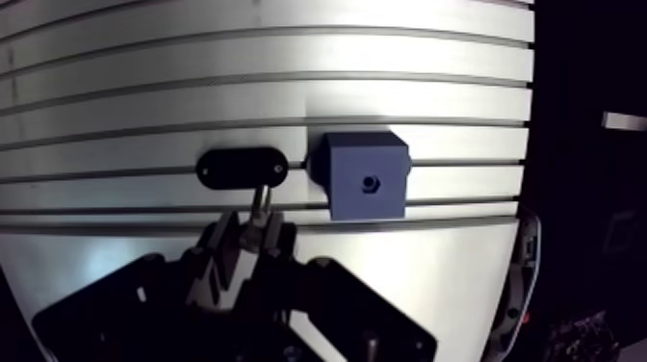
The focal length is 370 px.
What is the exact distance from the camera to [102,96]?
0.377 meters

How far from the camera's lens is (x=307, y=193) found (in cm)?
42.8

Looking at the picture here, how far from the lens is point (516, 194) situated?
1.448ft

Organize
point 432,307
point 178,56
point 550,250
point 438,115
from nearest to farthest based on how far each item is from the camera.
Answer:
point 178,56 < point 438,115 < point 432,307 < point 550,250

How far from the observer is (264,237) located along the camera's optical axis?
0.494 feet

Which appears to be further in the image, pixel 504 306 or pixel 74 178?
pixel 504 306

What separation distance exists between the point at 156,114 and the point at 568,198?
1846mm

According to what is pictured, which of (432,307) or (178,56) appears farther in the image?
(432,307)

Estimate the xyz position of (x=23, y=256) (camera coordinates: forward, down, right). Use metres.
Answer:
(0.431, 0.102, -0.461)

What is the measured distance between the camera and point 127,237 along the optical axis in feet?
1.397

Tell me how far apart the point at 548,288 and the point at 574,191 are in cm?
56.9

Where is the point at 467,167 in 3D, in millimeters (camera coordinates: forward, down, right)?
(427, -29, 181)

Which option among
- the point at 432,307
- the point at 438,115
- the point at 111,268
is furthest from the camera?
the point at 432,307

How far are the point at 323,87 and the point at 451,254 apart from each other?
10.47 inches

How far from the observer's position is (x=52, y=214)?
1.387 feet

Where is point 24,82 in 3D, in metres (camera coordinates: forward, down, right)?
(0.355, -0.144, -0.389)

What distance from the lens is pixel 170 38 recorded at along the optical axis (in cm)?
36.1

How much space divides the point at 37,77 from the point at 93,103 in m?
0.103

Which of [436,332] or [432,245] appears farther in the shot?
[436,332]

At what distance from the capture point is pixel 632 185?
60.81 inches

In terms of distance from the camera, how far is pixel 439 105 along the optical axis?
39.9 centimetres

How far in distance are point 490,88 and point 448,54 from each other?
0.068m

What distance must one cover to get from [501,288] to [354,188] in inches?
11.82
